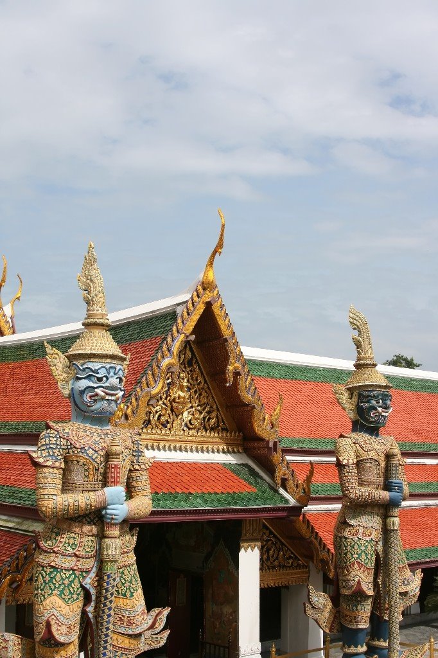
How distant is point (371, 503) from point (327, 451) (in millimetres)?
3891

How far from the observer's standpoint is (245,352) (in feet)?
44.7

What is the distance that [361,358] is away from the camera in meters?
9.47

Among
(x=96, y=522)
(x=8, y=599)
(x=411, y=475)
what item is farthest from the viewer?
(x=411, y=475)

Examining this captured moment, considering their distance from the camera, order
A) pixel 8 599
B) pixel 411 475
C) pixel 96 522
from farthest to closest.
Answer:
pixel 411 475
pixel 8 599
pixel 96 522

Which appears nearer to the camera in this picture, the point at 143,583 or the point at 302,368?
the point at 143,583

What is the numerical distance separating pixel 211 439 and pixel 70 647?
3.89 meters

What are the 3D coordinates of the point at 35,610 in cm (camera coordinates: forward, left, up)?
(664, 148, -227)

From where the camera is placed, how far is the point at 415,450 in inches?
545

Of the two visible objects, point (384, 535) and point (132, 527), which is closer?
point (384, 535)

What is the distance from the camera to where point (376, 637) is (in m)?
8.98

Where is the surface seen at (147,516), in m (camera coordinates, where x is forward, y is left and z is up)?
(7.60, 0.66, -1.72)

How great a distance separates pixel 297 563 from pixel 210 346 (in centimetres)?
327

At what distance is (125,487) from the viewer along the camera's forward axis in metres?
7.27

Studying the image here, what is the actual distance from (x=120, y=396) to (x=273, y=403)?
612 centimetres

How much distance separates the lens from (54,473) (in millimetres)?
6727

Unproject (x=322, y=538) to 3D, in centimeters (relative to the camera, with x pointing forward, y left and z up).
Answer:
(1041, -131, -265)

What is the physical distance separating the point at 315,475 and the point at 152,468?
358 cm

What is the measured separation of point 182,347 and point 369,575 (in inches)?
136

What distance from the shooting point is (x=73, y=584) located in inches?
264

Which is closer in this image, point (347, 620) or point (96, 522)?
point (96, 522)

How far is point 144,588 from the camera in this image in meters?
12.2

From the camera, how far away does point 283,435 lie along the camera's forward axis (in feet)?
40.5
